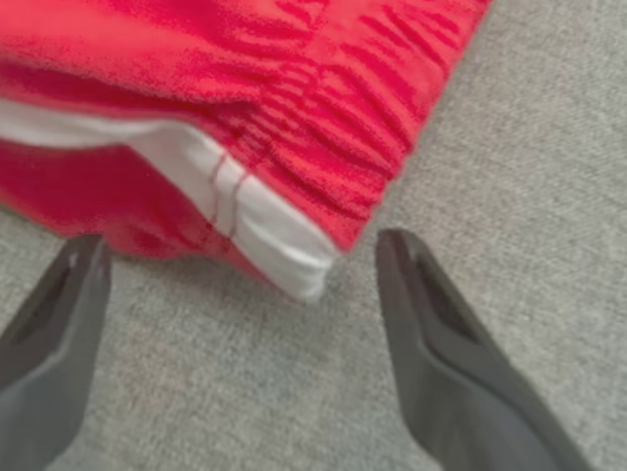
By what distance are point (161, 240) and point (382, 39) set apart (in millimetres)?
47

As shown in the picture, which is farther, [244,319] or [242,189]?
[244,319]

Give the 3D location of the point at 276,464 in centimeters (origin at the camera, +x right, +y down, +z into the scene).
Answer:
(-0.6, 3.5, 10.7)

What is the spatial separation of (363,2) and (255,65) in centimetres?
2.1

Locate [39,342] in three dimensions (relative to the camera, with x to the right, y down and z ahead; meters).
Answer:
(-0.033, 0.013, 0.079)

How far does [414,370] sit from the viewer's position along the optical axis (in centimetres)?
8.7

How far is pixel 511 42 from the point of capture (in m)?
0.145

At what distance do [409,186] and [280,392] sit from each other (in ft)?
0.144

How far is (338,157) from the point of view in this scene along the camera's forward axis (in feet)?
0.290

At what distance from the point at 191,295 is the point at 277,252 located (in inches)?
1.17

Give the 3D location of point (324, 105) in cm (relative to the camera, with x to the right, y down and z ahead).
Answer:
(0.1, -1.6, 8.7)

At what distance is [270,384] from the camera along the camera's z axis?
11.1 cm

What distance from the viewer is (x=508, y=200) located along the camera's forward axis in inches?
5.09

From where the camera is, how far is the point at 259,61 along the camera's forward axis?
3.48 inches

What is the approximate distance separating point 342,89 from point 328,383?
0.049m

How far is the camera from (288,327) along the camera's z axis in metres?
0.114

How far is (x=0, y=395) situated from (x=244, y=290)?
4.9 centimetres

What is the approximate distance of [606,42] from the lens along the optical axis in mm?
150

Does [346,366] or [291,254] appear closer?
[291,254]

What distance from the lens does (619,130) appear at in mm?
141
